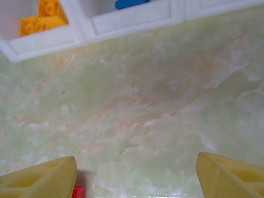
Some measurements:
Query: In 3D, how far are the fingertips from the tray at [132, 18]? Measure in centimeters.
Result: Approx. 15.8 centimeters
